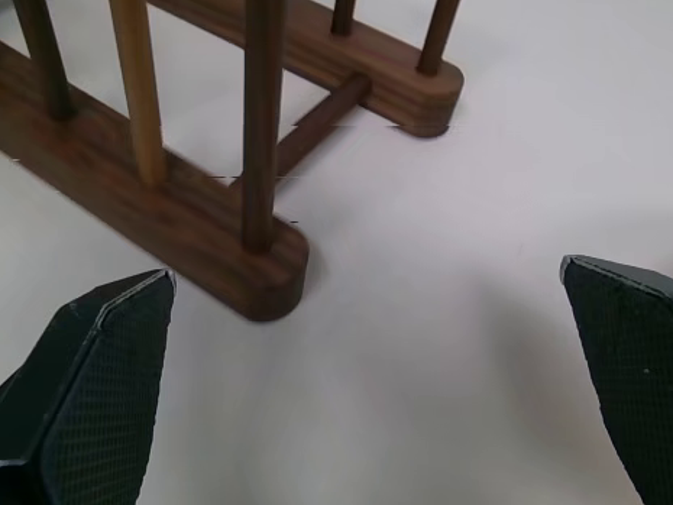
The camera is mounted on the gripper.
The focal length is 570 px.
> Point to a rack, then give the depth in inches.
120,181, 6.3 in
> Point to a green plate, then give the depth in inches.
I don't see a green plate.
